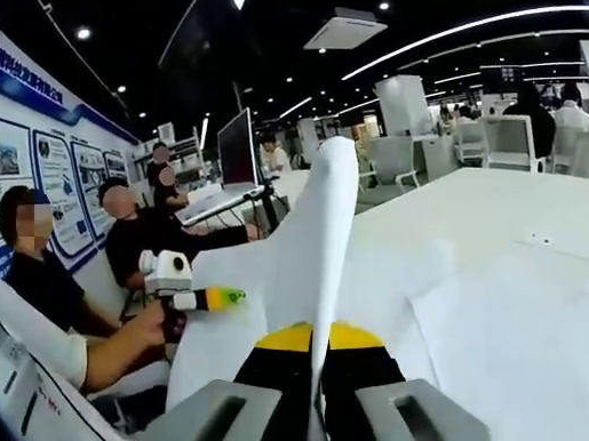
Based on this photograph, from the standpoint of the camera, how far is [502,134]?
1218 millimetres

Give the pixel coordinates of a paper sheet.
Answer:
[324,235]

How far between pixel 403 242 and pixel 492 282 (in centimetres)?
21.6

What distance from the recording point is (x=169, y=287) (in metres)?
0.335

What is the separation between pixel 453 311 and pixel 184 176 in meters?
4.877

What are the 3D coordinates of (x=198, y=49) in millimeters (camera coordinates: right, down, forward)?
(-343, -570, 616)

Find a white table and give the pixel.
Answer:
(547, 224)

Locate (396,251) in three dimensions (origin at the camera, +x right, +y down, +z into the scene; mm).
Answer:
(191, 60, 423)

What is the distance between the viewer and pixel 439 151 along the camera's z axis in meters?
2.839

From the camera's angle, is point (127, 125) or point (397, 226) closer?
point (397, 226)

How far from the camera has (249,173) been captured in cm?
71.6

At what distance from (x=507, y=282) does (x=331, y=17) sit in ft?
10.279

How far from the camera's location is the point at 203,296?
12.81 inches

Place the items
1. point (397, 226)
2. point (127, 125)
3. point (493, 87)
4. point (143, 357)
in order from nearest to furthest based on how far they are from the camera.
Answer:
point (143, 357)
point (397, 226)
point (493, 87)
point (127, 125)

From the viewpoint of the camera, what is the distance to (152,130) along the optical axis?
4551mm

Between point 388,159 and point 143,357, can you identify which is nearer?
point 143,357

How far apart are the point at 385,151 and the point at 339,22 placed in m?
1.763

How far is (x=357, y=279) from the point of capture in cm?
37.9

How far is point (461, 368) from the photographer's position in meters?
0.159
